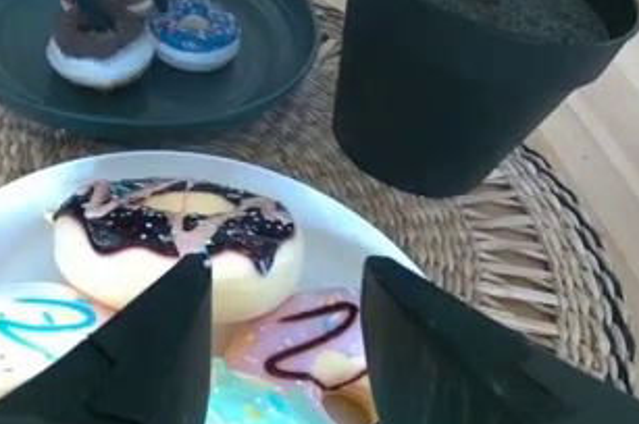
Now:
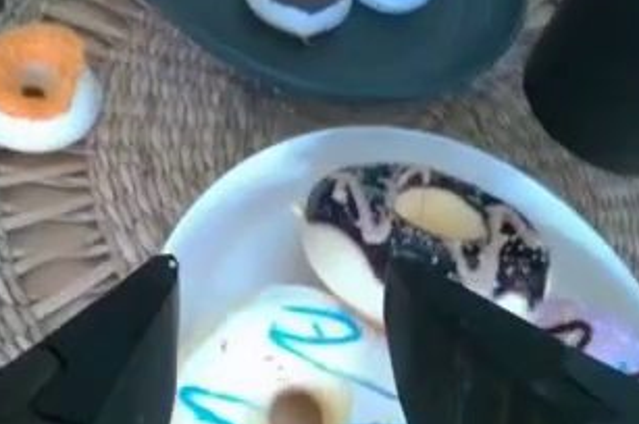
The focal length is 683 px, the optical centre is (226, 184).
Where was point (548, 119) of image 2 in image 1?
[353, 153]
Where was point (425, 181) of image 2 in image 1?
[188, 187]
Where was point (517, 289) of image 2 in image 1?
[238, 248]
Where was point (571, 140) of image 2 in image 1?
[378, 170]
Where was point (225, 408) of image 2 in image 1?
out of view
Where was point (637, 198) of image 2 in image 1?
[450, 217]
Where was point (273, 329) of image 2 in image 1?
[0, 320]
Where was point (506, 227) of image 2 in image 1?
[253, 209]
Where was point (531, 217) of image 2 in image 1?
[318, 225]
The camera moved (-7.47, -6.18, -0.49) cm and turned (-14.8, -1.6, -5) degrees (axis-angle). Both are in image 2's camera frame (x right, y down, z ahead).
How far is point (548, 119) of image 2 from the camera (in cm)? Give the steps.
Match in image 1: (353, 153)
Lens distortion: small
Without the rotation = (353, 153) rotated by (14.8, 1.6, 5) degrees = (389, -18)
Shift in x = 389 − 548 = -159 px
Pixels from centre = 389 − 226 = 163 px
Depth = (focal length × move right − pixels from centre × move ahead) / shift = (683 × (-7.47) − 163 × (-0.49)) / (-159) = (-5102.01 − (-79.87)) / (-159) = -5022.14 / (-159) = 31.6 cm
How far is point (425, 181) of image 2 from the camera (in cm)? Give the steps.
Match in image 1: (188, 187)
Lens distortion: small
Without the rotation = (188, 187) rotated by (14.8, 1.6, 5) degrees = (214, 4)
Shift in x = 214 − 425 = -211 px
Pixels from centre = 214 − 226 = -12 px
Depth = (focal length × move right − pixels from centre × move ahead) / shift = (683 × (-7.47) − (-12) × (-0.49)) / (-211) = (-5102.01 − 5.88) / (-211) = -5107.89 / (-211) = 24.2 cm
